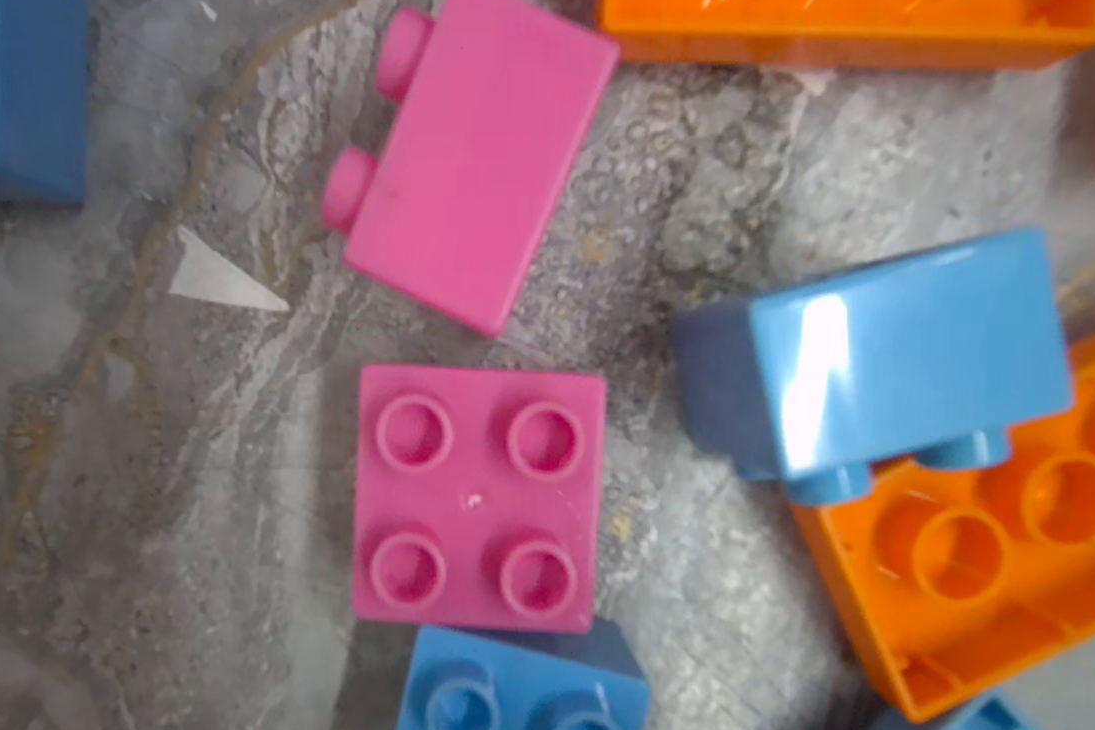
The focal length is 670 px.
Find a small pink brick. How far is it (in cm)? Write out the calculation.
Location: (491, 73)
Endpoints: (395, 120), (561, 191)
Size in the image = √((561 − 395)² + (191 − 120)²) = 181 px
Actual size ≈ 1.9 cm
Distance from the camera = focal length × actual size / size in the image = 670 × 1.9 / 181 = 7.0 cm
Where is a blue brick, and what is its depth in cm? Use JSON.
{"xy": [524, 711], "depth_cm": 8.9}
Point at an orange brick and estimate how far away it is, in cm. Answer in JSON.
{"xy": [978, 569], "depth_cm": 9.5}
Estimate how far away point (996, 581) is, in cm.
9.2
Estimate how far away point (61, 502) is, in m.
0.108
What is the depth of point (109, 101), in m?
0.104
